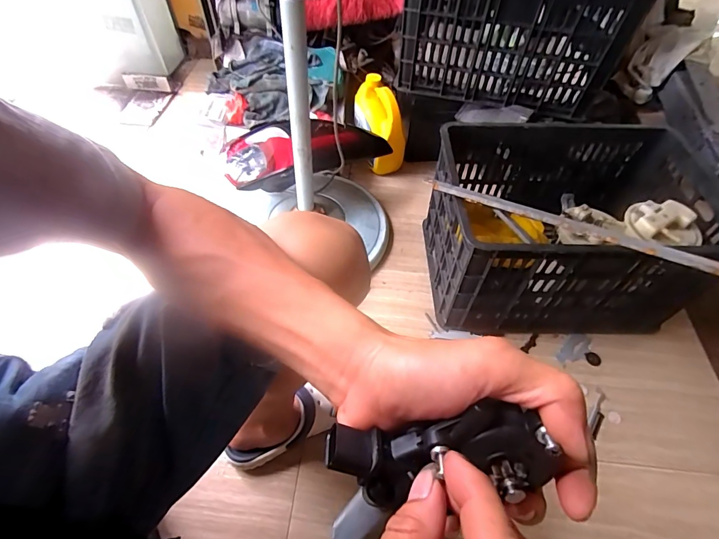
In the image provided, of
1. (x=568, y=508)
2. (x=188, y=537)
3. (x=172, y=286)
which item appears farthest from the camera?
(x=188, y=537)

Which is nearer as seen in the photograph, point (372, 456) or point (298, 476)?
point (372, 456)

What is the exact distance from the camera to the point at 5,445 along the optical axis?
0.298 meters

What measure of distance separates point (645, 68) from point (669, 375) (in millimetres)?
1169

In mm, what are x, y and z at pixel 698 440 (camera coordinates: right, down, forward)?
(606, 306, 701)

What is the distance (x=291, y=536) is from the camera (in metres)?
0.603

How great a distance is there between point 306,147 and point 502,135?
40.9 cm

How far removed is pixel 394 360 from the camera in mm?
195

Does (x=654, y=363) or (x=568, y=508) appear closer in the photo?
(x=568, y=508)

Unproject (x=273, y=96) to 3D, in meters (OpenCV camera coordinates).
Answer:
(-0.222, -0.448, 1.012)

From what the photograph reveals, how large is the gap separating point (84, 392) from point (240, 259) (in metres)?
0.198

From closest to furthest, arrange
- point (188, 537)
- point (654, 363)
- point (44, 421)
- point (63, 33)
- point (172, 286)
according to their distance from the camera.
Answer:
point (172, 286), point (44, 421), point (188, 537), point (654, 363), point (63, 33)

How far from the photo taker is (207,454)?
367 millimetres

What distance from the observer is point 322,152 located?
2.989 ft

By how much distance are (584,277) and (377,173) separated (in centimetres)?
63.4

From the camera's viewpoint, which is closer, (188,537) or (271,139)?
(188,537)

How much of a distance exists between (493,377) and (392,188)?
0.966 meters

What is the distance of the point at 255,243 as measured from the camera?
0.285 m

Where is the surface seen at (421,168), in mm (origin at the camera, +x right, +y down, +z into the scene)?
(181, -297, 1148)

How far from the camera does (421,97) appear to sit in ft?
3.263

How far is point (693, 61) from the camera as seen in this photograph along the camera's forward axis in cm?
130.9

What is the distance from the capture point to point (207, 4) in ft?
3.730

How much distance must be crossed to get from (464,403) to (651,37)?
1817mm
